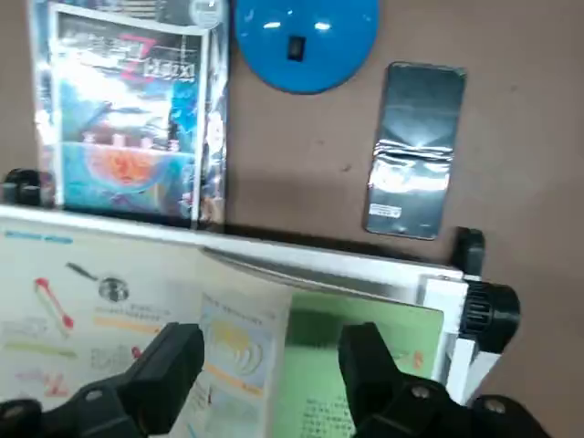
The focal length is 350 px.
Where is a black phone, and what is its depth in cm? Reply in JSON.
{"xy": [422, 93], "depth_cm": 33.9}
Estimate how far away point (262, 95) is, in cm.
36.1
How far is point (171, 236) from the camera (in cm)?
26.9
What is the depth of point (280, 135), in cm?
36.5
